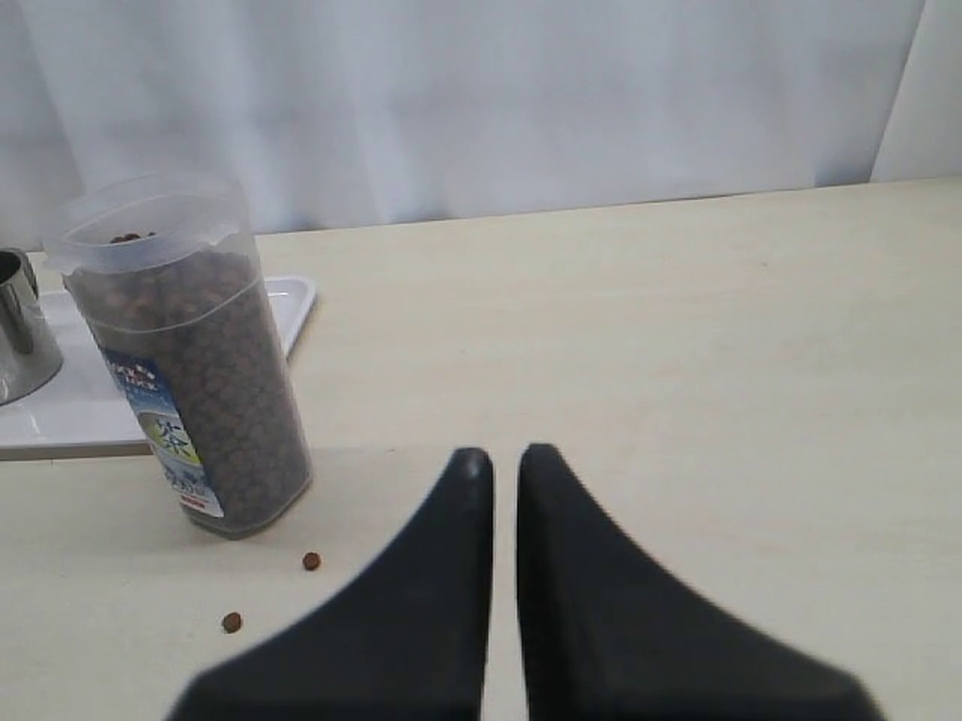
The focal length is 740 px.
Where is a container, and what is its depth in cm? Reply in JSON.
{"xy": [188, 367], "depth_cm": 32.3}
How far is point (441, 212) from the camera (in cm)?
71.2
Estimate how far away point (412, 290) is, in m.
0.594
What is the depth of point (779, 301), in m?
0.529
